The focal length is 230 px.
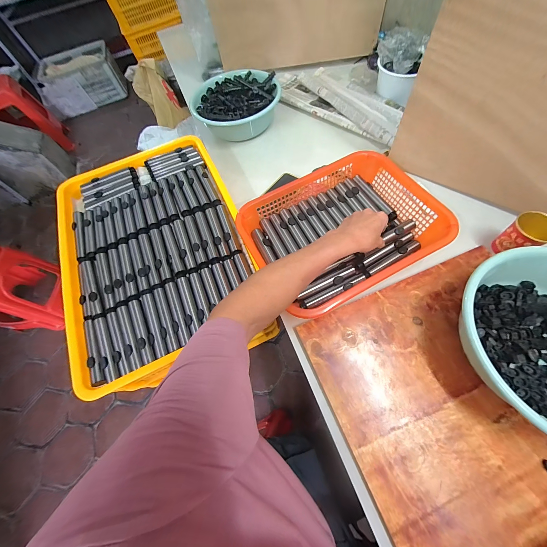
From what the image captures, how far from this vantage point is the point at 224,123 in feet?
2.434

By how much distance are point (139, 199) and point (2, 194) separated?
1.859 metres

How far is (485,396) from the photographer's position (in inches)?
15.44

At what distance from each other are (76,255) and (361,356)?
68.8 centimetres

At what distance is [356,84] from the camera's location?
0.824 metres

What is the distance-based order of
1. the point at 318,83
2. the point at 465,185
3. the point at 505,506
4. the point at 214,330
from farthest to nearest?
the point at 318,83
the point at 465,185
the point at 505,506
the point at 214,330

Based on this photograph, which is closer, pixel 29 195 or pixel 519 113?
pixel 519 113

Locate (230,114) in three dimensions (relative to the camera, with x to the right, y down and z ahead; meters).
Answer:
(-0.139, -0.510, 0.739)

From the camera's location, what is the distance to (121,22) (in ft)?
4.572

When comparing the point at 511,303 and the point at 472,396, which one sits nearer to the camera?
the point at 472,396

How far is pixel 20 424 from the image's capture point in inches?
41.08

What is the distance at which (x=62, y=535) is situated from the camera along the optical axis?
0.132m

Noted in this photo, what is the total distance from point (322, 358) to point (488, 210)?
0.528 m

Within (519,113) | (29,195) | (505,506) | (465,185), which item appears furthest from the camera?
(29,195)

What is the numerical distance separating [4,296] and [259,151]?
1263 mm

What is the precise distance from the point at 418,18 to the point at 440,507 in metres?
1.183

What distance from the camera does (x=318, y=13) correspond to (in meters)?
0.809

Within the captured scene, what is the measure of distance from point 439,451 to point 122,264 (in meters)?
0.704

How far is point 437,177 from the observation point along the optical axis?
59.9cm

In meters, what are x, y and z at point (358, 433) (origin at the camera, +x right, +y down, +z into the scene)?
(0.143, 0.270, 0.388)

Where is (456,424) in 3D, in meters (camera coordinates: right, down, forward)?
(0.303, 0.250, 0.381)

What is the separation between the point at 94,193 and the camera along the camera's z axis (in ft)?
2.074

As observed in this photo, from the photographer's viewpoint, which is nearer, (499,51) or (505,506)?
(505,506)
